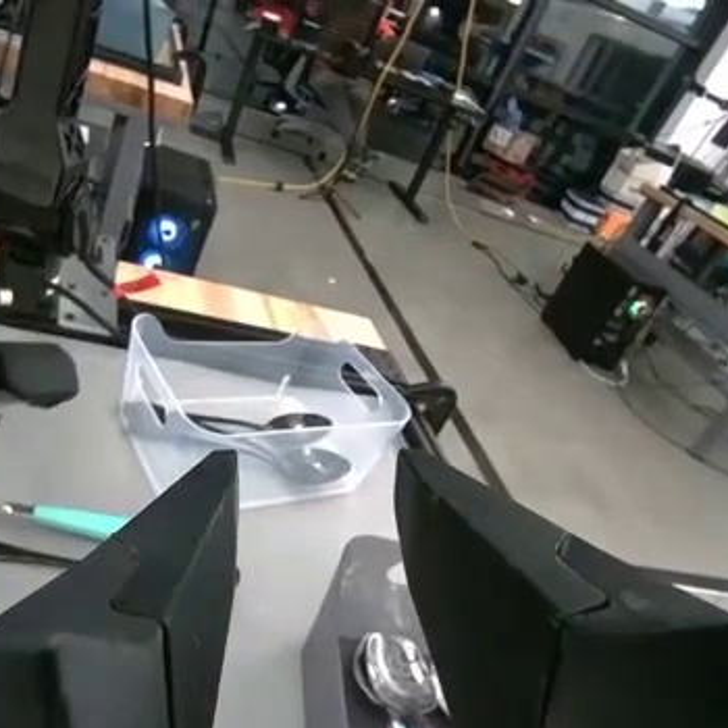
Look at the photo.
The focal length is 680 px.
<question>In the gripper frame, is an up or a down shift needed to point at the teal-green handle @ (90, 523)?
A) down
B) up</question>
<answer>A)</answer>
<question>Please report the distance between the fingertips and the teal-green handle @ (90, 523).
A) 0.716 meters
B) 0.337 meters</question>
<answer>B)</answer>
